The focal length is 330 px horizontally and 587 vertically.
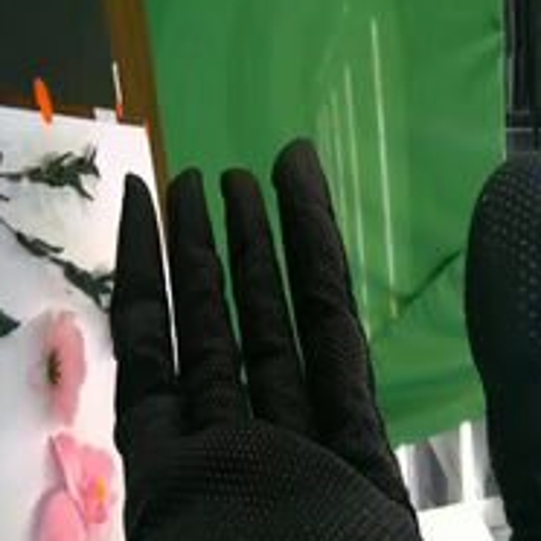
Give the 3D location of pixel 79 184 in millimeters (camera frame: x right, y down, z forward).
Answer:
(-181, -46, 302)

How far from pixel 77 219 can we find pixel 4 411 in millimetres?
122

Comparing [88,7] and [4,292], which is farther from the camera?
[88,7]

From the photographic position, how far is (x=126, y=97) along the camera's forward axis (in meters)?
0.422

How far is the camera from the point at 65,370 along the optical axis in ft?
0.832

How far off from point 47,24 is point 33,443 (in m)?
0.209

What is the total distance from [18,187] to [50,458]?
0.115m

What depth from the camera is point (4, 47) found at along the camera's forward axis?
0.238m

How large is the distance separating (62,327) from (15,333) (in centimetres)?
4.3

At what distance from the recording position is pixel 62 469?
0.237m

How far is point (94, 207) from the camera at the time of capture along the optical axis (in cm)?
32.1

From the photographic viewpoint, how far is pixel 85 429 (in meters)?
0.267

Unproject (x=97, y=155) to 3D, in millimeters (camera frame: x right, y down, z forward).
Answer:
(-182, -68, 337)

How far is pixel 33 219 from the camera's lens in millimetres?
241

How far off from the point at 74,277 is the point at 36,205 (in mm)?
46

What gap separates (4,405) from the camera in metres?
0.199

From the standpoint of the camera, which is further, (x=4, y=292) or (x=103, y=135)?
(x=103, y=135)

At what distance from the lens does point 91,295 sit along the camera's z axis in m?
0.299

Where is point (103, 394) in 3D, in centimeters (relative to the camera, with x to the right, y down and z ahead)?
(-15.6, 6.5, 29.5)

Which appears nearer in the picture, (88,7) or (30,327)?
(30,327)

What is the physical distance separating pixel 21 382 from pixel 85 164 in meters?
0.145
